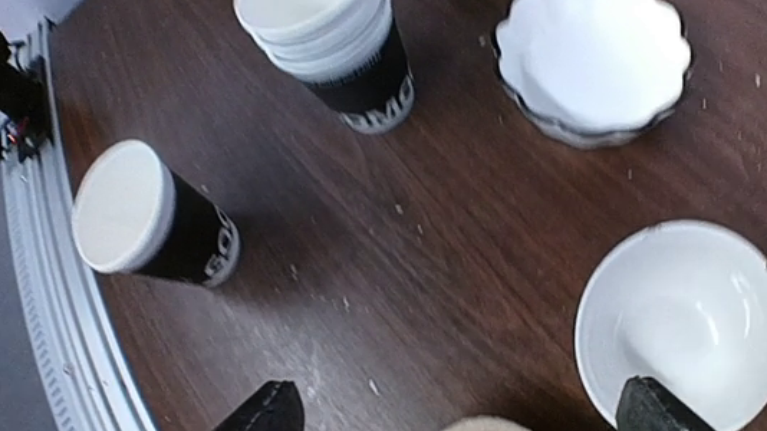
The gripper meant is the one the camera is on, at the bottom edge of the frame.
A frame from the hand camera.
1. can u tell if the scalloped white bowl at (593,51) is left or right of gripper
right
2. How far should I advance the hand so its fingertips are level with the scalloped white bowl at (593,51) (mm)? Number only.
297
3. In the wrist-mounted camera's frame, is an up or a down shift needed to point at the scalloped white bowl at (593,51)?
up
